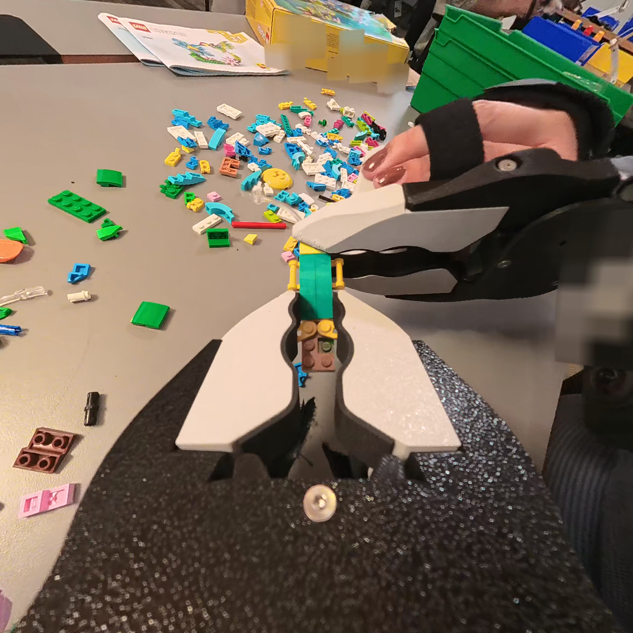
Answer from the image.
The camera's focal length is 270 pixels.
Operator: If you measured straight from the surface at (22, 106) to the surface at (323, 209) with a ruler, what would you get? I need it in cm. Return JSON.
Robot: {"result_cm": 31.9}
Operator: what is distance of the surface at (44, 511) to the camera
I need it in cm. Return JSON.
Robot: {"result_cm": 11.8}
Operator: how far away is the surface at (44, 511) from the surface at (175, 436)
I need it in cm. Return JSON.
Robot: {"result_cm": 11.4}
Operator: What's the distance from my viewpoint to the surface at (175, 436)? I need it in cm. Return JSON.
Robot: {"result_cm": 6.5}
